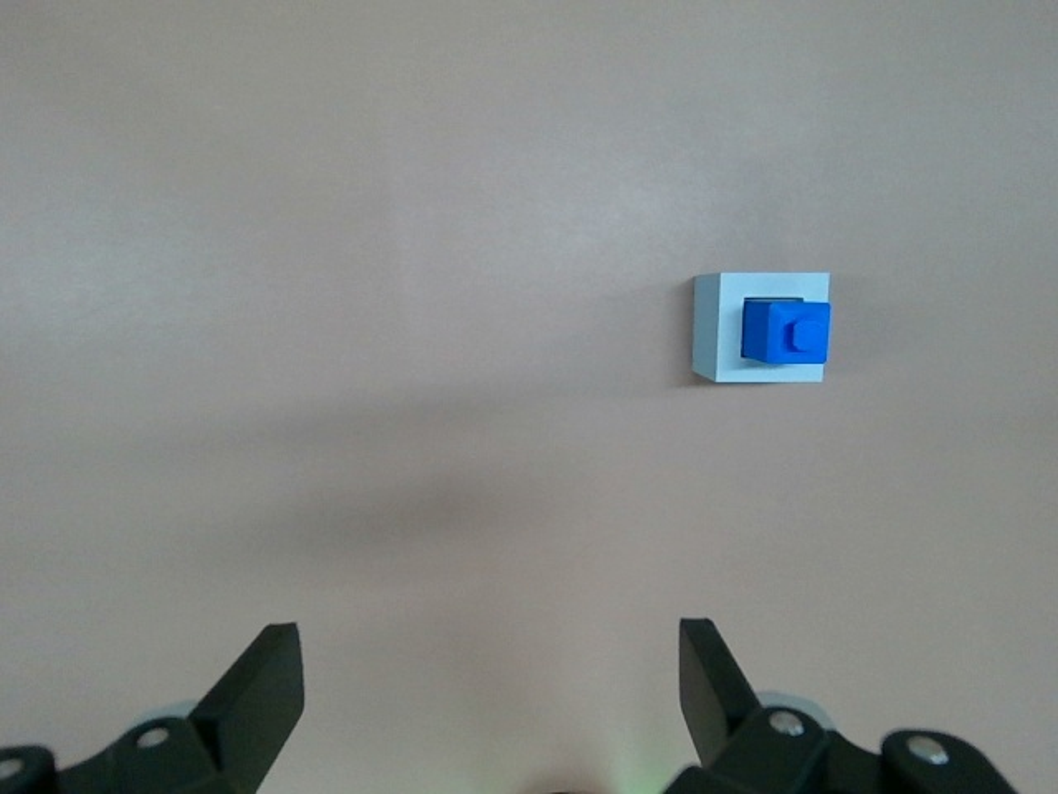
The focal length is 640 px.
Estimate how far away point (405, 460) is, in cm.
61.9
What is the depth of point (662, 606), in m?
0.65
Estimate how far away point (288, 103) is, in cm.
56.7
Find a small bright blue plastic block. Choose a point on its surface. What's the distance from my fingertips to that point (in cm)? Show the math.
Where the fingertips would meet: pixel (496, 617), depth ≈ 15.5 cm
Small bright blue plastic block: pixel (784, 331), depth ≈ 48.5 cm
Ahead = object depth - fingertip depth = 48.5 - 15.5 = 33.0 cm
Right of the fingertips ≈ 19.9 cm
Down from the fingertips ≈ -10.4 cm
Distance = sqrt(ahead^2 + right^2 + down^2) = sqrt(33.0^2 + 19.9^2 + (-10.4)^2) = 39.9 cm
